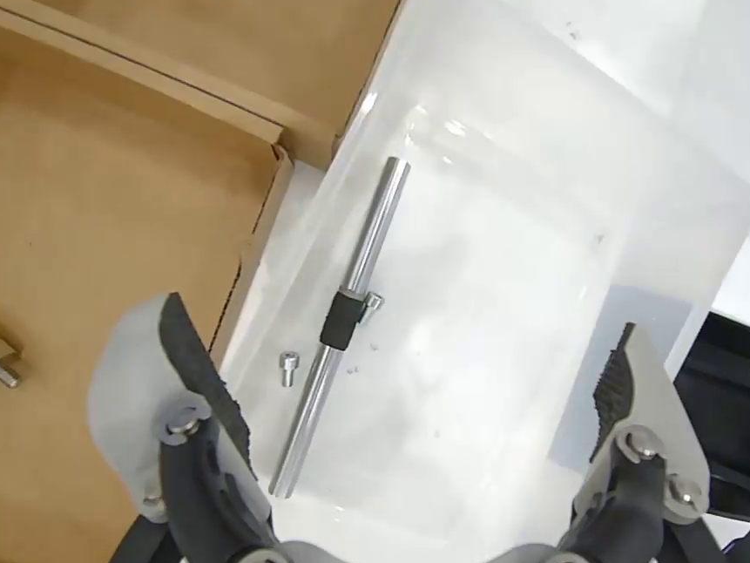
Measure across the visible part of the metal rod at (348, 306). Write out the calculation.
Real size ≈ 23.4 cm
Edges: (276, 495), (405, 161)
Size in pixels = sqrt((405 - 276)^2 + (495 - 161)^2) = 358 px
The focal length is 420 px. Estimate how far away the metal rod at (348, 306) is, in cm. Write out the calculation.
Distance from the camera = focal length * real size / size in pixels = 420 * 23.4 / 358 = 27.5 cm
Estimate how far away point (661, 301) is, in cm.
31.0
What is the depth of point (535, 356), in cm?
29.8
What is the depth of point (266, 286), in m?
0.263
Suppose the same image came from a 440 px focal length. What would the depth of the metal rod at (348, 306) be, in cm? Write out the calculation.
Distance from the camera = focal length * real size / size in pixels = 440 * 23.4 / 358 = 28.8 cm
